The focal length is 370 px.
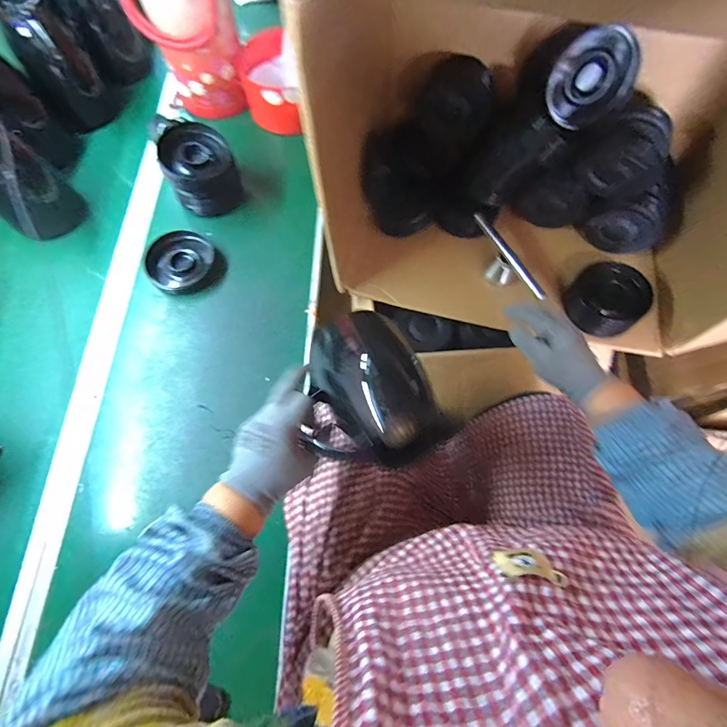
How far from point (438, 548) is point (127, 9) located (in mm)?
985

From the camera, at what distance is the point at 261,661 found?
592mm

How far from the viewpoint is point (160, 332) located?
0.642m

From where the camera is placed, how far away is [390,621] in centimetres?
26.1

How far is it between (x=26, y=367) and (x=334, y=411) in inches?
22.81

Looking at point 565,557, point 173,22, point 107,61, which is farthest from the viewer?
point 107,61

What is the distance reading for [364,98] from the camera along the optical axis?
0.667 metres

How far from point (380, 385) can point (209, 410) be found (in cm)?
34.6

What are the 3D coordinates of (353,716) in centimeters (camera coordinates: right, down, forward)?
(-0.5, 17.9, 18.9)

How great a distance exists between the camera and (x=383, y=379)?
0.404 m

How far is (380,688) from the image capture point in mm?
203

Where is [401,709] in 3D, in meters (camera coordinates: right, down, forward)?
(0.020, 0.185, 0.199)

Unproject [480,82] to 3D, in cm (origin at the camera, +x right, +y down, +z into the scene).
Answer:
(19.0, -45.8, 60.5)

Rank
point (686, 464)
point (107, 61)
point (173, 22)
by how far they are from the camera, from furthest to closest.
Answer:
point (107, 61) → point (173, 22) → point (686, 464)

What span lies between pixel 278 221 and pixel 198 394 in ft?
1.177

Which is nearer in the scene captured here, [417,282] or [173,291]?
[173,291]

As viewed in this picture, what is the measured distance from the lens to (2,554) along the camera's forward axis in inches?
21.98

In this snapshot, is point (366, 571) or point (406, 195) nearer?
point (366, 571)

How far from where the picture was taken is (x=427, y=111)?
26.07 inches

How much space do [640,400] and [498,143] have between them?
470 millimetres

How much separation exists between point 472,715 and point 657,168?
2.360ft

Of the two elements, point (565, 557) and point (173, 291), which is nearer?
point (565, 557)

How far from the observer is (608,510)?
0.479m
